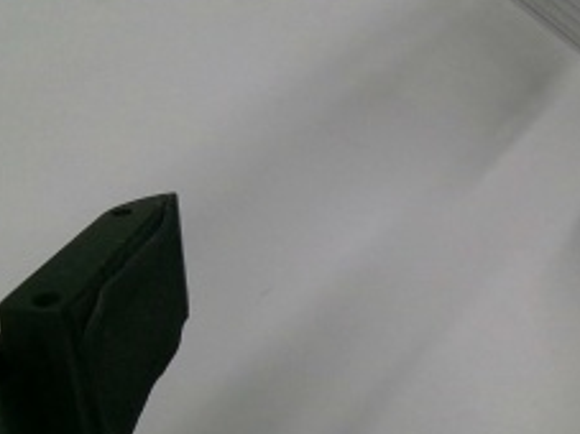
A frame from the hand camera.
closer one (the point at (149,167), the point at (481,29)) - the point at (149,167)
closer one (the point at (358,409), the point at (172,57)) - the point at (358,409)
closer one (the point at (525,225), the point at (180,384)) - the point at (180,384)
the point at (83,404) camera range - 74 millimeters
